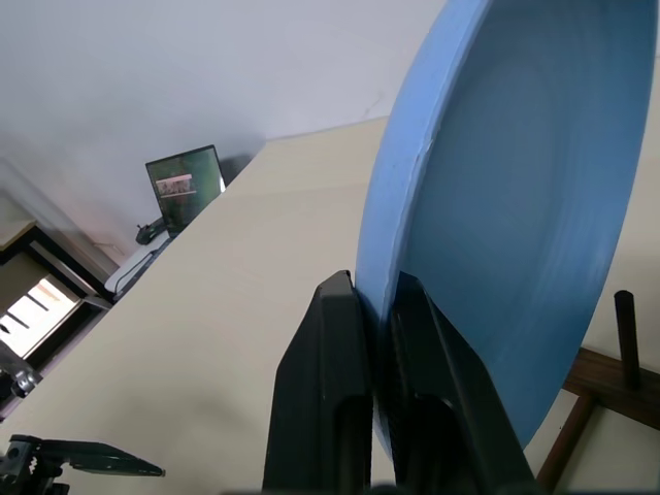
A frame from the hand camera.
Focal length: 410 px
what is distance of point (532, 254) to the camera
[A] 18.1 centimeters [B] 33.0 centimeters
[A]

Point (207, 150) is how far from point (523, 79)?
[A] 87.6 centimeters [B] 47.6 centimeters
[A]

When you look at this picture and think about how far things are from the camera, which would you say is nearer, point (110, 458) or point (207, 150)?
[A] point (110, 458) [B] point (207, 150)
[A]

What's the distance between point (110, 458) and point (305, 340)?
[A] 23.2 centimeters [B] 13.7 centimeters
[A]

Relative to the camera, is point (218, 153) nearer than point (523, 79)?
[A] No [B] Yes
[A]

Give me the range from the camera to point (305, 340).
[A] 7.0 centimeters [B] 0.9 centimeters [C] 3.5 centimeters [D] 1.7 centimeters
[A]

